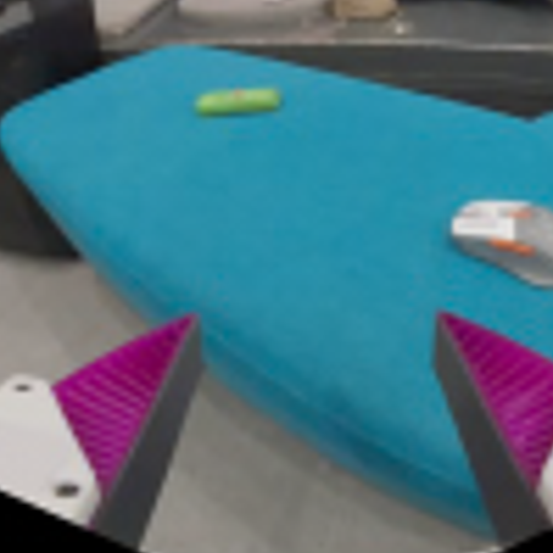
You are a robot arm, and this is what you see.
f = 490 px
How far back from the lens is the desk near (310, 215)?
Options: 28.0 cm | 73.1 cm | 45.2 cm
45.2 cm
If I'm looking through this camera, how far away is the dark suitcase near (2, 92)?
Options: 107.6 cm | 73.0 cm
73.0 cm
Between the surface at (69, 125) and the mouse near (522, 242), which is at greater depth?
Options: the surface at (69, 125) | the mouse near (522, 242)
the surface at (69, 125)
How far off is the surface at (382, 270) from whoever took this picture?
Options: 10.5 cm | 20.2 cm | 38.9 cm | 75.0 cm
38.9 cm
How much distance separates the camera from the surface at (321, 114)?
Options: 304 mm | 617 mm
617 mm
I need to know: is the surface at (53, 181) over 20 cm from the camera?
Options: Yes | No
Yes
